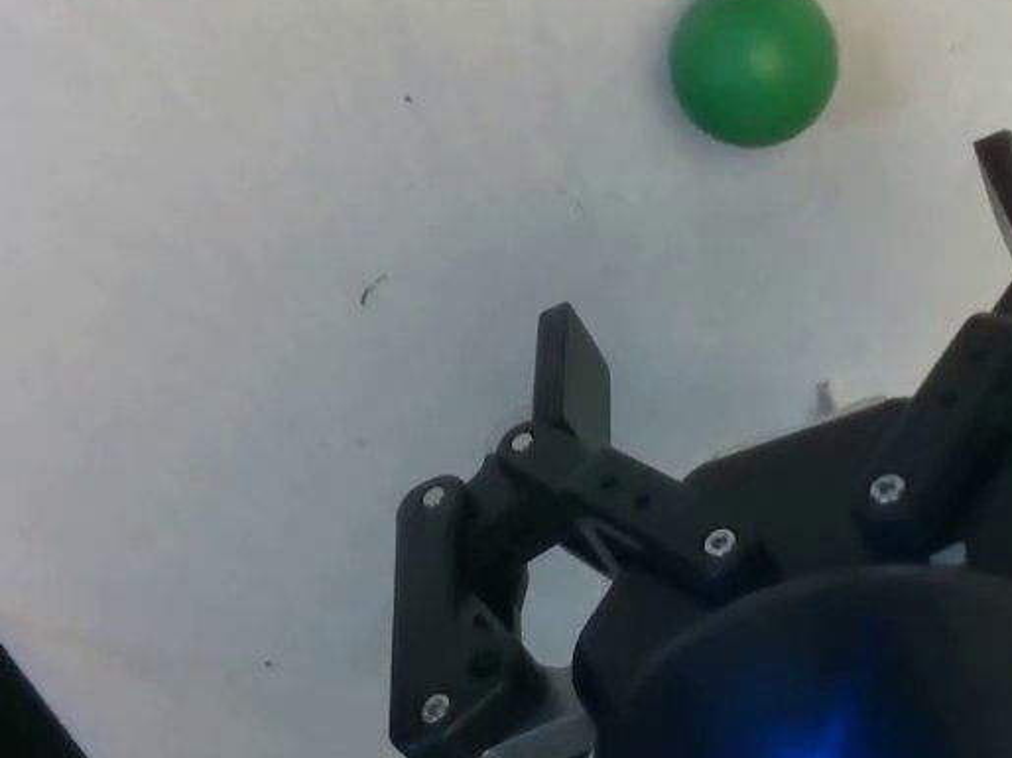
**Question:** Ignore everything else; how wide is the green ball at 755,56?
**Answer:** roughly 4.2 centimeters

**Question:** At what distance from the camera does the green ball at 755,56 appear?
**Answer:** roughly 30.0 centimeters

